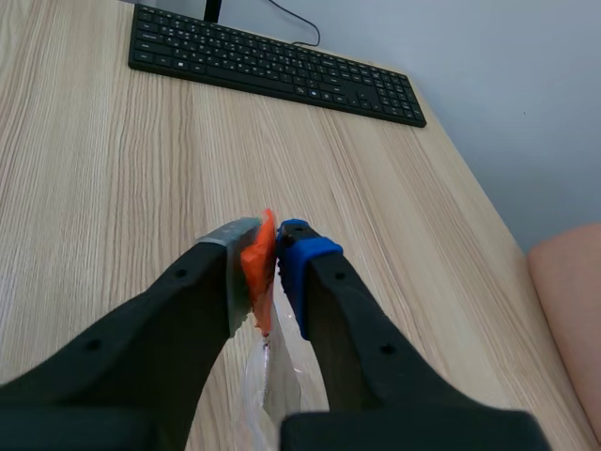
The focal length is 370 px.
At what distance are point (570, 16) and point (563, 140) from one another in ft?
0.64

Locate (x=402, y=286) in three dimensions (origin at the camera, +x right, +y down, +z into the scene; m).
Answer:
(0.094, 0.061, 0.360)

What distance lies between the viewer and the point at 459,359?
13.09 inches

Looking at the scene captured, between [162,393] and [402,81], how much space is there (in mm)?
617

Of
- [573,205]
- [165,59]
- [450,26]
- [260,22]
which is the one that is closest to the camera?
[165,59]

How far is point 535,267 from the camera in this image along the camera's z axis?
42.8 centimetres

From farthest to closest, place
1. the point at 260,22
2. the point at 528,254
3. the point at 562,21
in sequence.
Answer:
the point at 260,22 > the point at 562,21 > the point at 528,254

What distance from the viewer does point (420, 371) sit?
0.06 metres

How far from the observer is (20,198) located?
0.894ft

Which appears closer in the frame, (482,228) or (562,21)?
(482,228)

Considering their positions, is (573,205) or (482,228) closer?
(482,228)

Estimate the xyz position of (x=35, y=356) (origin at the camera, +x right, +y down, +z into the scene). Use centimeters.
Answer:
(-16.4, 8.0, 21.9)

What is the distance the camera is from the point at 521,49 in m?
0.57

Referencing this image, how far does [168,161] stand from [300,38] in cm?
49.2

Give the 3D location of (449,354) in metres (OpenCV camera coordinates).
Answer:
(0.130, 0.119, 0.331)

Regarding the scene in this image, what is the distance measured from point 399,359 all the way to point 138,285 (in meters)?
0.25

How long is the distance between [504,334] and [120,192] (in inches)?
15.34

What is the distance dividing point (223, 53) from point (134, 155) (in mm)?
202

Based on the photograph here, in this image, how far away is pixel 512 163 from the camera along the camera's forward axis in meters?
0.68

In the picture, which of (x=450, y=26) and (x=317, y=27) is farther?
(x=317, y=27)

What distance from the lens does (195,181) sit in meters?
0.34

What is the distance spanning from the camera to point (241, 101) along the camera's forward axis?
440mm

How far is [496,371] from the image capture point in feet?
1.11
